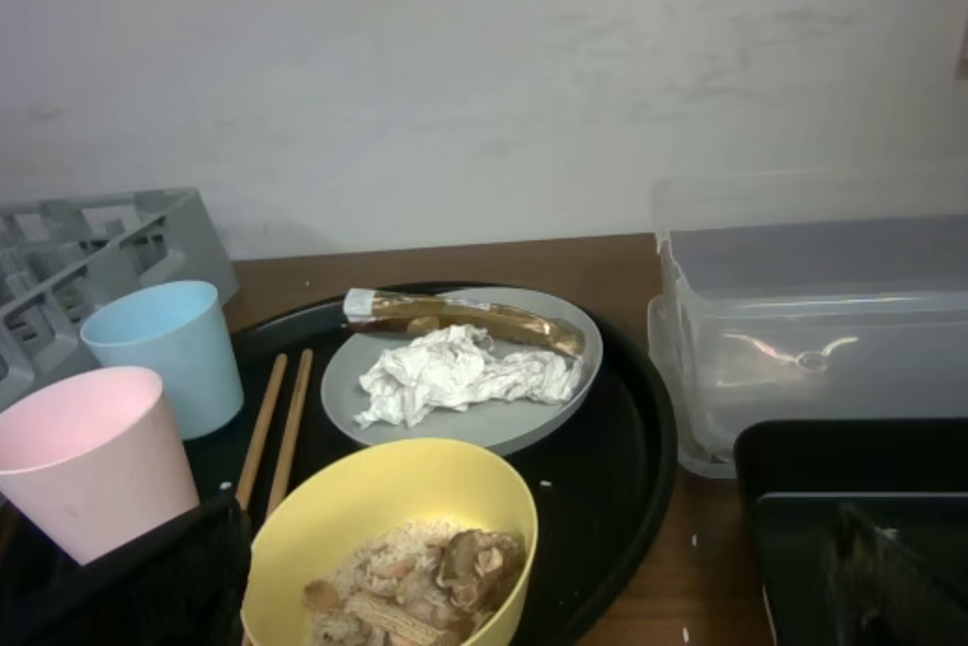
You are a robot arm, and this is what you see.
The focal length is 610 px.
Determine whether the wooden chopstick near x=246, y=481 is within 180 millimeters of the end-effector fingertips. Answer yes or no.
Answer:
no
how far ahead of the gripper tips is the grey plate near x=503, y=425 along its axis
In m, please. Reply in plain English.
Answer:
Depth-wise, along the approach, the grey plate near x=503, y=425 lies in front of the fingers by 0.236 meters.
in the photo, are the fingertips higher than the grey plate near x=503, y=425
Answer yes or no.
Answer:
No.
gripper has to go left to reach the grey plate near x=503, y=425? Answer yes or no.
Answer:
yes
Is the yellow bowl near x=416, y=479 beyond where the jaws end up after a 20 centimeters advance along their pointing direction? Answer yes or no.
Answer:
no
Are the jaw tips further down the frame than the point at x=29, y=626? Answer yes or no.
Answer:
No.
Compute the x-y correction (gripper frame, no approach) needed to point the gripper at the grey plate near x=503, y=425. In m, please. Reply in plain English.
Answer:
Aligning the claw with the grey plate near x=503, y=425 in the gripper's frame takes 0.020 meters to the left and 0.147 meters down.
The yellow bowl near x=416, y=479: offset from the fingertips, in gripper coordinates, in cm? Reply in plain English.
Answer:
The hand-frame displacement from the fingertips to the yellow bowl near x=416, y=479 is 5.8 centimeters to the left, 12.6 centimeters down and 16.2 centimeters forward.
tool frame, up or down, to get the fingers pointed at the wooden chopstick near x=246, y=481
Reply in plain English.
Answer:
In the end effector's frame, pointing straight at the wooden chopstick near x=246, y=481 requires the gripper to move down.
